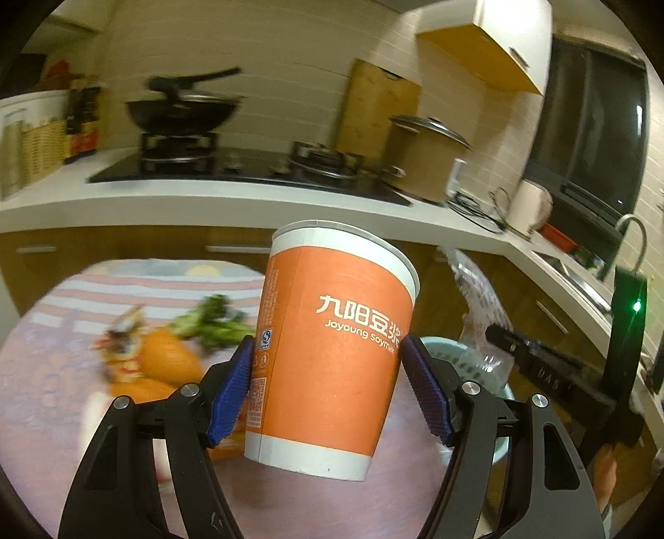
Q1. Measure how much further back the white counter located at [233, 199] is relative to the leafy green vegetable located at [211, 324]. (Unit: centimetres) Tell me briefly.
A1. Depth difference is 9.8 centimetres.

Q2. What's the distance to the spot at pixel [317, 104] from the camera position? (Unit: centimetres) Tell me briefly.
A2. The depth is 79.3 centimetres.

Q3. Which is farther from the spot the photo was taken from, the spot at pixel [376, 409] or the spot at pixel [398, 119]? Tell me briefly.
A3. Probably the spot at pixel [398, 119].

Q4. Which is the more faraway one, the spot at pixel [365, 427] or the spot at pixel [264, 193]? Tell me briefly.
A4. It's the spot at pixel [264, 193].

Q5. I'm wondering how far the spot at pixel [398, 119] is from the white counter located at [233, 199]. (Unit: centimetres) Tell me briefly.
A5. Around 54.4 centimetres, point to point.

Q6. What is the distance between the camera and the spot at pixel [369, 361]? (Unit: centimetres) Tell me briefly.
A6. I'd estimate 9.5 centimetres.

Q7. Could you work out the distance between the leafy green vegetable located at [211, 324] and the spot at pixel [365, 427]? (Unit: centimetres) Tell me briefly.
A7. About 22.8 centimetres apart.

